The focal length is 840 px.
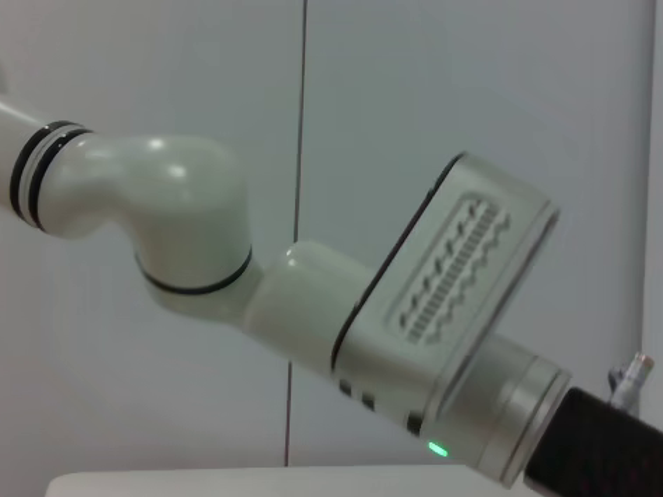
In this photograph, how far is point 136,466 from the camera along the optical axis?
83.3 cm

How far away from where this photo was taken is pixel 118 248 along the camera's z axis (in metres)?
0.82

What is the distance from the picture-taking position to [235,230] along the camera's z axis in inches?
16.27

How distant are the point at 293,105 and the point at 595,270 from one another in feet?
1.22

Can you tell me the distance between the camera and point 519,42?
2.894 ft

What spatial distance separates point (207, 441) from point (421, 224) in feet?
1.75

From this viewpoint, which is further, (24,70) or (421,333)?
(24,70)

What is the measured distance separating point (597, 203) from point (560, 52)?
0.17 m

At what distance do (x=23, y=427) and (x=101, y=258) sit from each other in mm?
177

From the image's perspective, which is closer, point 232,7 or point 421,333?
point 421,333

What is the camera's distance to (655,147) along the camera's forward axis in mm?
904

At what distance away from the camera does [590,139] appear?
90.8 cm

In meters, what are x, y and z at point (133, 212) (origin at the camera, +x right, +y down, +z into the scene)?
(-0.093, -0.017, 0.397)

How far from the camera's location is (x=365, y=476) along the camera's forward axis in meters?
0.84

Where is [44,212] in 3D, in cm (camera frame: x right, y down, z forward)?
(-13.9, -1.8, 40.9)

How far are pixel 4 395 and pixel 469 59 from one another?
0.56 metres

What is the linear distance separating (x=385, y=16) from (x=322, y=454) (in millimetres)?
450

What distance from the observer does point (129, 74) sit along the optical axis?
0.81m

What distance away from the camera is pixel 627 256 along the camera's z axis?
36.55 inches

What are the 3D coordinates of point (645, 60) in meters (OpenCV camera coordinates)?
(0.334, -0.199, 0.913)

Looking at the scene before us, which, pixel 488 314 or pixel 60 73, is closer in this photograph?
pixel 488 314
